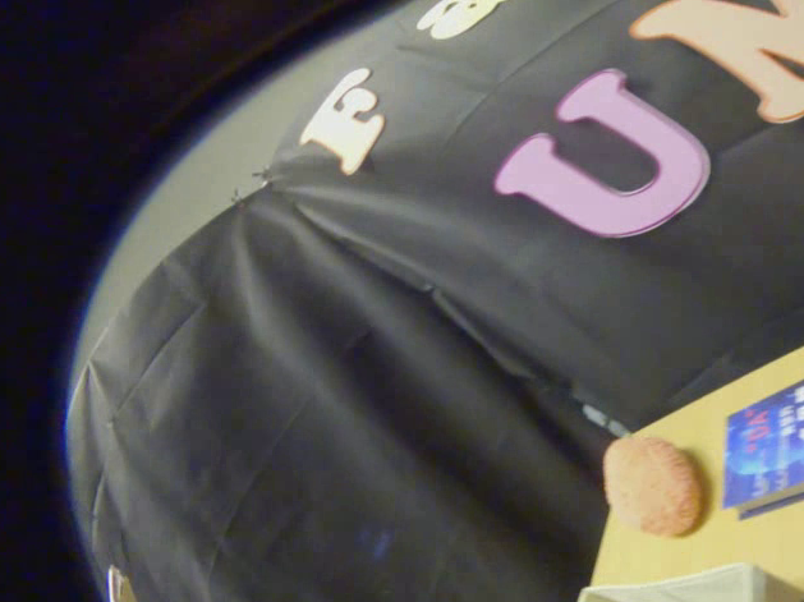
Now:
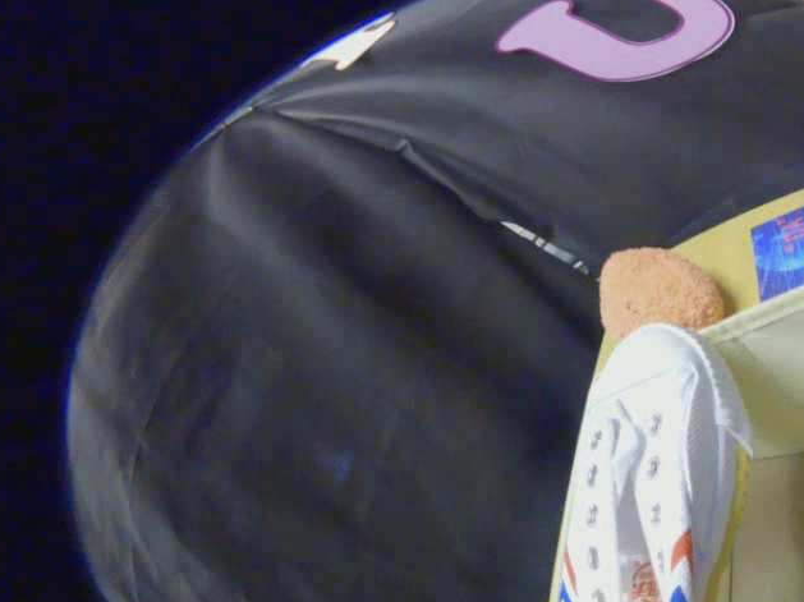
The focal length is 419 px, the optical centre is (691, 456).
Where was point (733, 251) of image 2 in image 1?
[716, 427]
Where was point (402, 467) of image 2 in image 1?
[449, 593]
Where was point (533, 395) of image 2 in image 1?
[558, 538]
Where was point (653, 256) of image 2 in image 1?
[645, 449]
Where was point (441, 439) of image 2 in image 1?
[482, 573]
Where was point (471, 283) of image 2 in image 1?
[503, 439]
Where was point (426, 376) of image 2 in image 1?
[468, 522]
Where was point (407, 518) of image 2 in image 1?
out of view
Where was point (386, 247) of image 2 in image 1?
[427, 402]
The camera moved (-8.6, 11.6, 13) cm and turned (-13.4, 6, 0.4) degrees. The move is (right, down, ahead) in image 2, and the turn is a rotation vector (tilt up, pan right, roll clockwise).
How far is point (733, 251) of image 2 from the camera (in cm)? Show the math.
Same point in image 1: (716, 427)
Lens distortion: too large to triangulate
Estimated depth ≈ 50.8 cm
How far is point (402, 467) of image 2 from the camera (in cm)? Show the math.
Same point in image 1: (449, 593)
Lens distortion: too large to triangulate
Estimated depth ≈ 47.8 cm
